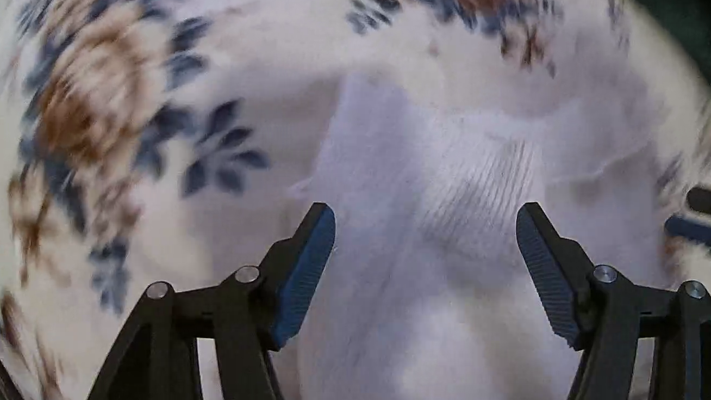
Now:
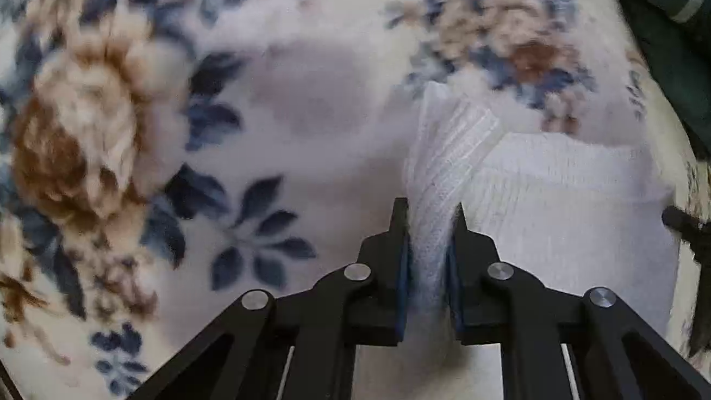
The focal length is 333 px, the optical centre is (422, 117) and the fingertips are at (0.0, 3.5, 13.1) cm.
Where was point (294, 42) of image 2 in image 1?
[248, 2]
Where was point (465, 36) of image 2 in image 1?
out of view
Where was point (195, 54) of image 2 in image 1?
[172, 23]
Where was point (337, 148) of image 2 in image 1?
[286, 75]
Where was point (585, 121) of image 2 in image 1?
[552, 49]
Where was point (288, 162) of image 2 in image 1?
[245, 89]
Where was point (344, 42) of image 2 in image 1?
out of view
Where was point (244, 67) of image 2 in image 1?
[210, 25]
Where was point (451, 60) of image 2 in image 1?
out of view
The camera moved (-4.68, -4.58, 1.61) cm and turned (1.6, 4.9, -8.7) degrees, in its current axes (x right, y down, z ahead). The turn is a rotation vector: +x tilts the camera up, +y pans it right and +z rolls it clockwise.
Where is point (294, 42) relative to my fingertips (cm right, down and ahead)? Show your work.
Match in image 1: (248, 2)
Lens distortion: too large to triangulate
Depth ≈ 15.3 cm
Right of the camera ≈ -6.3 cm
Down from the camera ≈ -3.7 cm
From the fingertips = (right, down, depth) - fingertips = (-6.3, -3.7, 15.3) - (0.0, 3.5, 13.1) = (-6.3, -7.2, 2.2) cm
Is that point where the fingertips would close? no
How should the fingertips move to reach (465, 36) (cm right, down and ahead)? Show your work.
Match in image 1: out of view, so can't triangulate
Depth ≈ 22.7 cm
Right of the camera = (x - centre x) · depth / focal length = (465 - 422) · 22.7 / 333 = 2.9 cm
Down from the camera = (y - centre y) · depth / focal length = (36 - 117) · 22.7 / 333 = -5.5 cm
From the fingertips = (right, down, depth) - fingertips = (2.9, -5.5, 22.7) - (0.0, 3.5, 13.1) = (2.9, -9.0, 9.6) cm
Is that point where the fingertips would close? no
